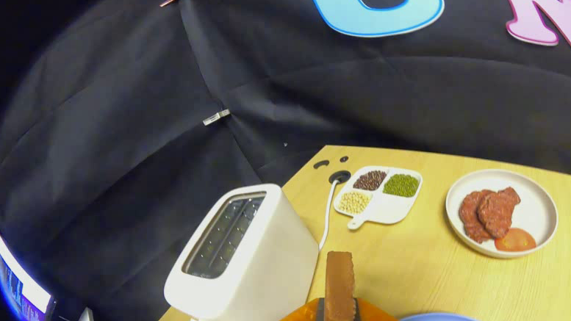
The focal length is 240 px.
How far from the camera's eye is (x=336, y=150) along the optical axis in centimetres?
72.4

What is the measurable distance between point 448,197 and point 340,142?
0.442m

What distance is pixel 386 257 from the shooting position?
1.042ft

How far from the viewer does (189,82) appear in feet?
2.669

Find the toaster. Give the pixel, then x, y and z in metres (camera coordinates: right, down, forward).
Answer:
(243, 264), at (-0.048, 0.118, 0.223)

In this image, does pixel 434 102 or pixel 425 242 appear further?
pixel 434 102

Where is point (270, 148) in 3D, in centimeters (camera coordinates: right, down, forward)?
(-6.1, -5.4, 94.1)

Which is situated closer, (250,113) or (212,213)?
(212,213)

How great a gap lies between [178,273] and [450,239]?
0.398 meters

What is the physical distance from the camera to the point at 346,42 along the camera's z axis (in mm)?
516

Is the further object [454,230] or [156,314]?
[156,314]

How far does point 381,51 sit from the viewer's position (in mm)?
476

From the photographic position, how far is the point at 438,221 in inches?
13.21

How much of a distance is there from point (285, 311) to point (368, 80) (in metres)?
0.580

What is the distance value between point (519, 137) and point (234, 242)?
61.0cm

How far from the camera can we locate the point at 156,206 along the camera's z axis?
751mm

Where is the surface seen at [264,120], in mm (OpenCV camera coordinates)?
(-81, -168, 863)

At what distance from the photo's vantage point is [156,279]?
719 mm
